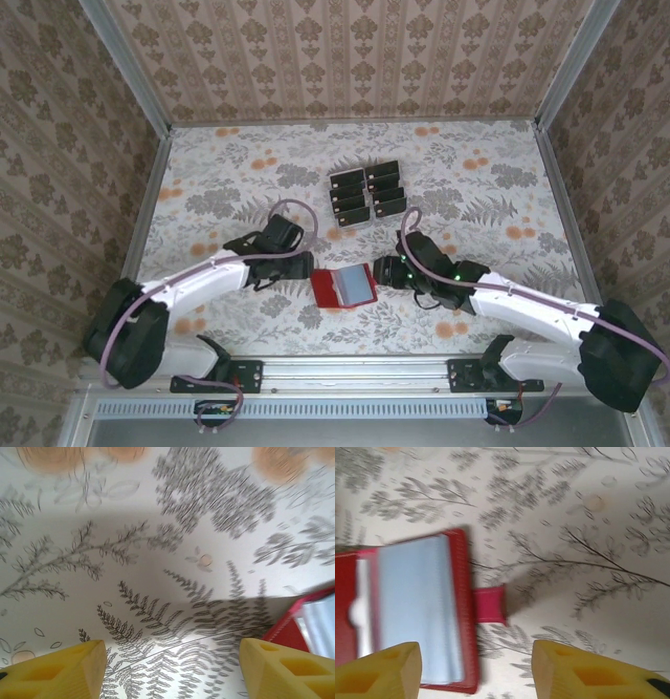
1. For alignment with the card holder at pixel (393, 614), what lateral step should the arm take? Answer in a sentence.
Compared with the fingertips, the card holder at pixel (393, 614) sits off to the side by 0.060 meters left.
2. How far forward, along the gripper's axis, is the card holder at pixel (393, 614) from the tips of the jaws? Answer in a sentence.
Looking down the gripper's axis, the fingertips are behind the card holder at pixel (393, 614) by 0.086 meters.
